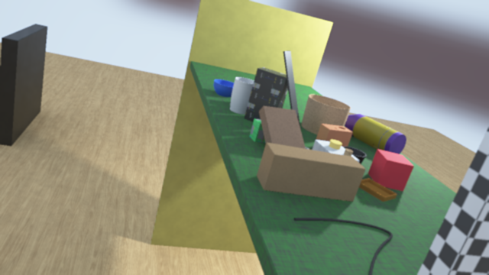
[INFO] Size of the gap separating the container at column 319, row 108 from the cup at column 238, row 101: 6.0 inches
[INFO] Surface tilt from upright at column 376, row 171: 0°
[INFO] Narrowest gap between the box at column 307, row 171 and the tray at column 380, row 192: 2.0 inches
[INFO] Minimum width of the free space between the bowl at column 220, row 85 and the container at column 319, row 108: 8.9 inches
